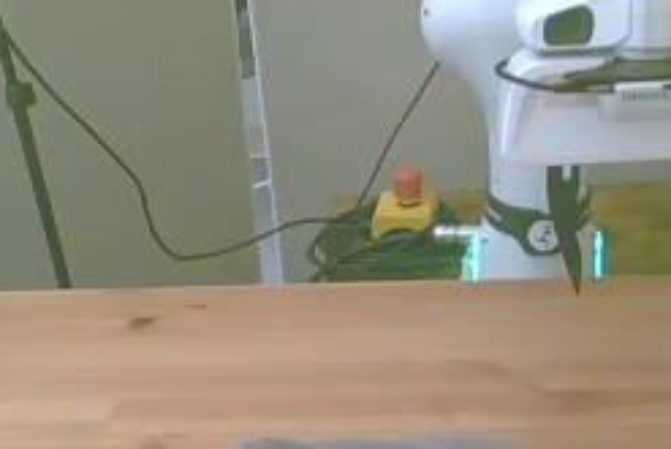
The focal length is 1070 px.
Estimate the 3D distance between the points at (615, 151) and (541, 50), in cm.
8.9
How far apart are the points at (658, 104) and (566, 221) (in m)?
0.099
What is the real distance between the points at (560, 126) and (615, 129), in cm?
3.6
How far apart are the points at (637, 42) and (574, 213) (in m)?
0.128
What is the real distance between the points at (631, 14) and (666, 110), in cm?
7.6
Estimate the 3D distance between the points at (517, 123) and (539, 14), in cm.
6.9
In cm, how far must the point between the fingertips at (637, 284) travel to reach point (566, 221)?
7.8
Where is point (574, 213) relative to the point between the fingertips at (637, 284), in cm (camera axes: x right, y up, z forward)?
-5.2, 4.7, -3.6
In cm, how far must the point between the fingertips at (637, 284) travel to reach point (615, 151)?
11.0
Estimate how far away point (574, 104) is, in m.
0.704
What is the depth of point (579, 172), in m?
0.730
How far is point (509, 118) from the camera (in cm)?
70.3
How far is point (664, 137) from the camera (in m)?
0.710
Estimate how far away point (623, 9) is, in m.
0.653
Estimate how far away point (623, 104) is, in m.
0.701
